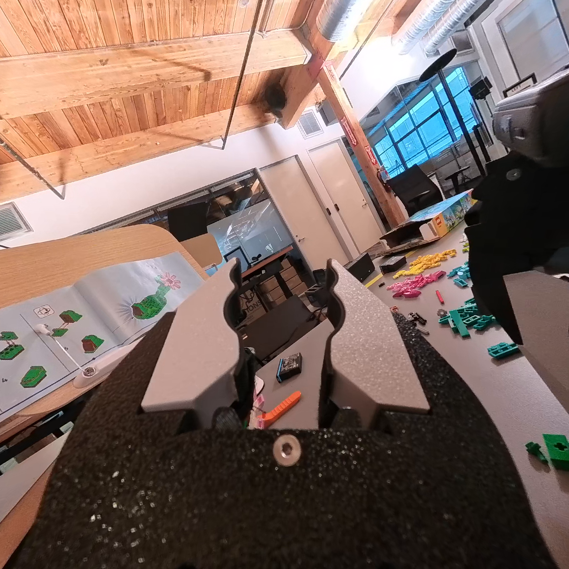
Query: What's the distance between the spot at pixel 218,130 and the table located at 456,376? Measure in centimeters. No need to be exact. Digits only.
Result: 485
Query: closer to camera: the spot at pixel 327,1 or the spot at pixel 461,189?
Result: spot at pixel 327,1
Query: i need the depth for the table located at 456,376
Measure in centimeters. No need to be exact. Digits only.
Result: 7
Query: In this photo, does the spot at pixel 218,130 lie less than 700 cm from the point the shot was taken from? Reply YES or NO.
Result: YES
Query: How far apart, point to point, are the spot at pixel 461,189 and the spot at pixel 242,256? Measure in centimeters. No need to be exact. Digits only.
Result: 414
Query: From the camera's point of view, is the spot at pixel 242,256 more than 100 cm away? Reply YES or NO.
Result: YES
